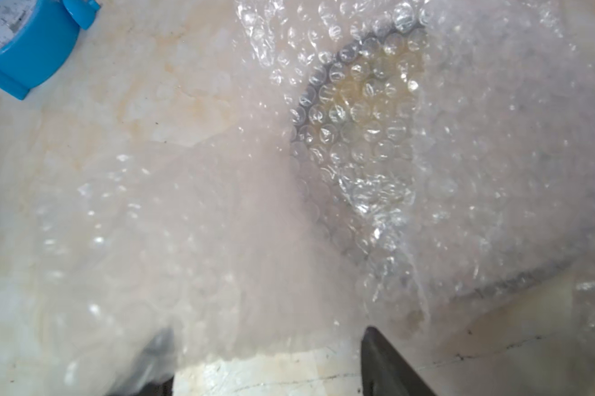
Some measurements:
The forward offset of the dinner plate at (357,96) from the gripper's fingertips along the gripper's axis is 0.13 meters.
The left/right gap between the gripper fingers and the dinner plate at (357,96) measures 0.06 meters to the right.
